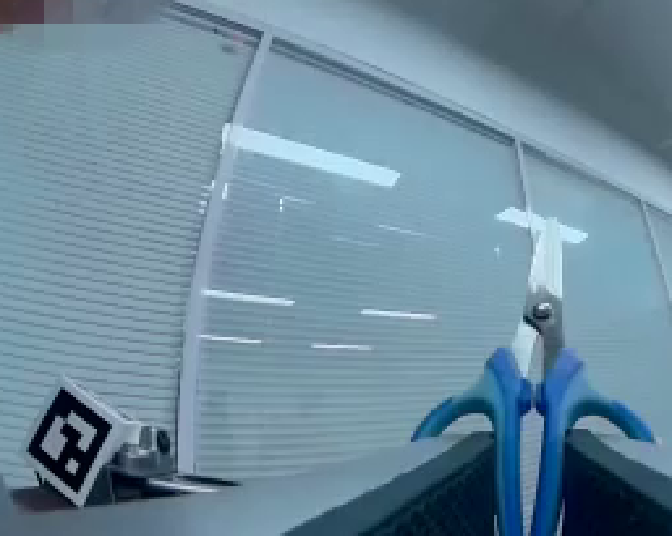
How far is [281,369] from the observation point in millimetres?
979

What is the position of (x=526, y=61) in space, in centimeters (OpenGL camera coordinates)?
(100.1, 121.5, -192.2)

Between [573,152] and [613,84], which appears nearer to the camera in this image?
[573,152]

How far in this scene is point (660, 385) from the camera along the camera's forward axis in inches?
53.87

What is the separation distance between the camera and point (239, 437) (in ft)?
2.943

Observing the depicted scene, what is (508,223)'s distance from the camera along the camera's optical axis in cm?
139.4

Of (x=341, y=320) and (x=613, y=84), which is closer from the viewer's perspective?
(x=341, y=320)

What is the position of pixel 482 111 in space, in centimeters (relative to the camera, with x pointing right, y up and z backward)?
(59.9, 70.2, -159.5)

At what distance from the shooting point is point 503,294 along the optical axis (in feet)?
4.156

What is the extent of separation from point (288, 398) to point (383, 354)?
0.267 meters

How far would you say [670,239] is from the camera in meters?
1.895

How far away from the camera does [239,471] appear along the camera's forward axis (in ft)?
2.848

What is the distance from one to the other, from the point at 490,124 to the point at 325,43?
74.1 cm

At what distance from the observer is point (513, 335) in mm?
1218

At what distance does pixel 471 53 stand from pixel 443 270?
1.215 metres

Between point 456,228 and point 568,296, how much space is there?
1.837ft

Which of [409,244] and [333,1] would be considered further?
[333,1]

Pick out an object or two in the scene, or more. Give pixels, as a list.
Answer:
- scissors (534, 435)
